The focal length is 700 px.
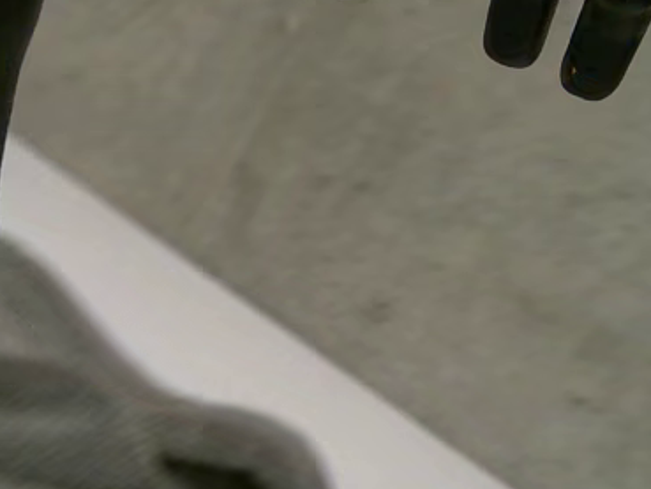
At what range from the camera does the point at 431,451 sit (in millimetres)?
651

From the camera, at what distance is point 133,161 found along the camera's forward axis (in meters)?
0.75

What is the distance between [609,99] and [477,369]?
0.27 metres

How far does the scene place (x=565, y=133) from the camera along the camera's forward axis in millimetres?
627

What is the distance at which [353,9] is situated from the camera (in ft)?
2.20

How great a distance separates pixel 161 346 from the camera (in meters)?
0.55

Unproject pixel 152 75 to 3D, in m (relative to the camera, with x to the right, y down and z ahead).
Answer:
(-0.185, -0.181, 0.736)

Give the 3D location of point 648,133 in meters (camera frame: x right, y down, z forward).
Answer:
(0.281, -0.097, 0.608)

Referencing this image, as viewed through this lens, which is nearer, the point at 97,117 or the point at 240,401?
the point at 240,401

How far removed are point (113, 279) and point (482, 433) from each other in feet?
1.23

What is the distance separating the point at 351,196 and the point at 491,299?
0.543ft

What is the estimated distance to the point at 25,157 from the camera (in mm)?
748

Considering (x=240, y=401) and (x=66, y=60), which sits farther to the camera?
(x=66, y=60)

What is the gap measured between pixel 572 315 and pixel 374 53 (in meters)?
0.31

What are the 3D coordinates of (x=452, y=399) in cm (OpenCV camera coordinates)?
(12.3, 15.0, 67.9)

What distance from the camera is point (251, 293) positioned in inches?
28.60

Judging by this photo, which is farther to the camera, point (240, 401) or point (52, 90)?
point (52, 90)

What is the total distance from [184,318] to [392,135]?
0.26 meters

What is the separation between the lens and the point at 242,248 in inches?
28.55

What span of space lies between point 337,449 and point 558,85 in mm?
371

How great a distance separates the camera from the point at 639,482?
638 millimetres
